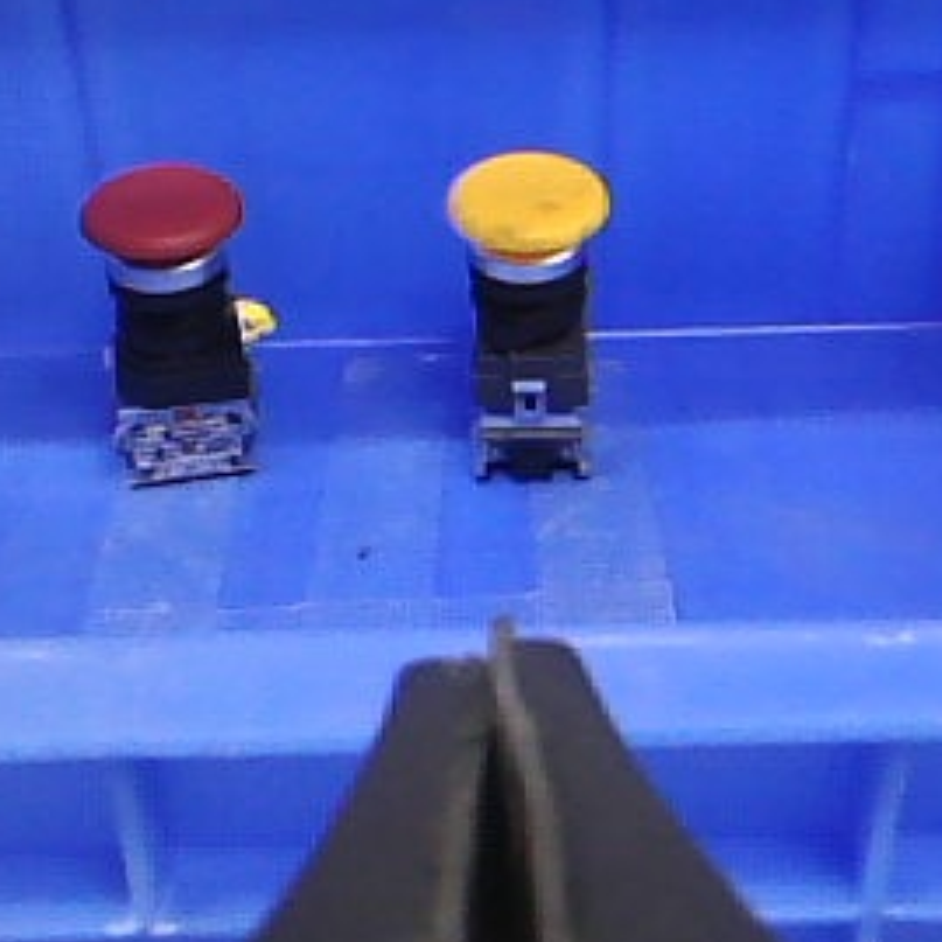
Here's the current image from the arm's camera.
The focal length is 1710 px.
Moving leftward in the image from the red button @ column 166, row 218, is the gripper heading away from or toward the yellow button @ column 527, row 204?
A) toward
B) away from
B
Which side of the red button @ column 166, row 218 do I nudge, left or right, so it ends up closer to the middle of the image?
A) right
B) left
B
